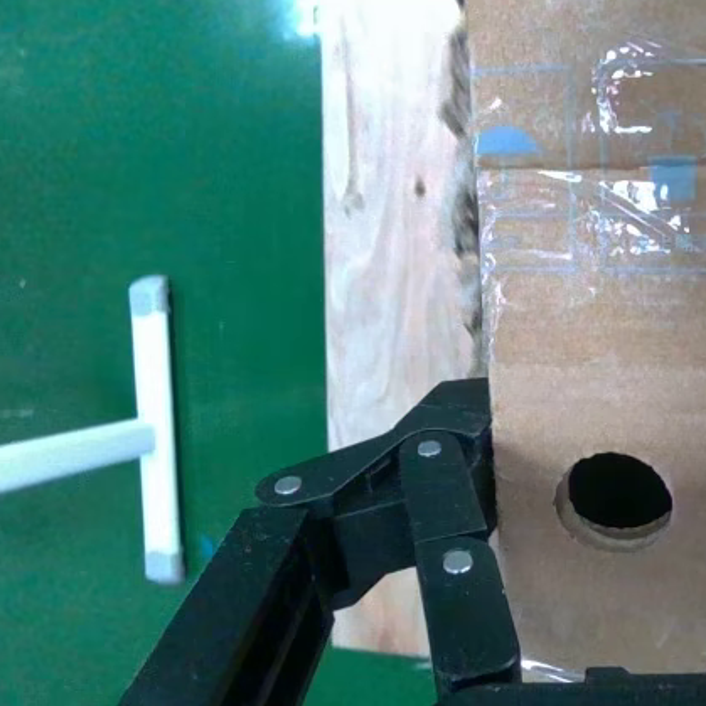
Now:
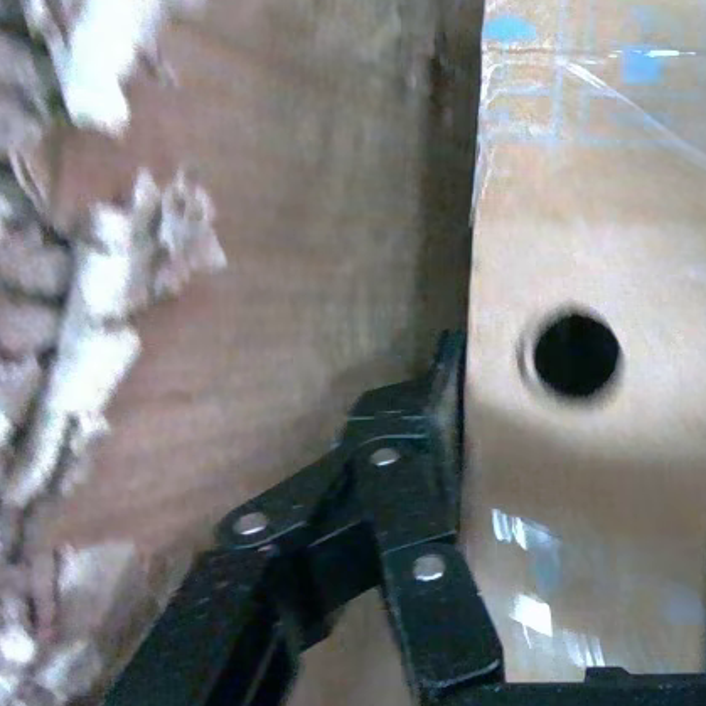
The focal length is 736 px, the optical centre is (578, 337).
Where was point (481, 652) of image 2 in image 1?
on the gripper
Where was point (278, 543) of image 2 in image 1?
on the gripper
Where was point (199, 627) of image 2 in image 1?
on the gripper
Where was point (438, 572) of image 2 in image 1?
on the gripper
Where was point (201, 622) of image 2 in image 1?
on the gripper
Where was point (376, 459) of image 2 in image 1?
on the gripper
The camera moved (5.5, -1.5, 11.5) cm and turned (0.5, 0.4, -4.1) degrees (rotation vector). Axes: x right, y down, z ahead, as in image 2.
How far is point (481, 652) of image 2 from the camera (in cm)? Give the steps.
In image 1: it moves with the camera, so can't triangulate
Depth ≈ 8.2 cm
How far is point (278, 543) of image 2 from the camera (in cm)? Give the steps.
In image 1: it moves with the camera, so can't triangulate
Depth ≈ 10.3 cm
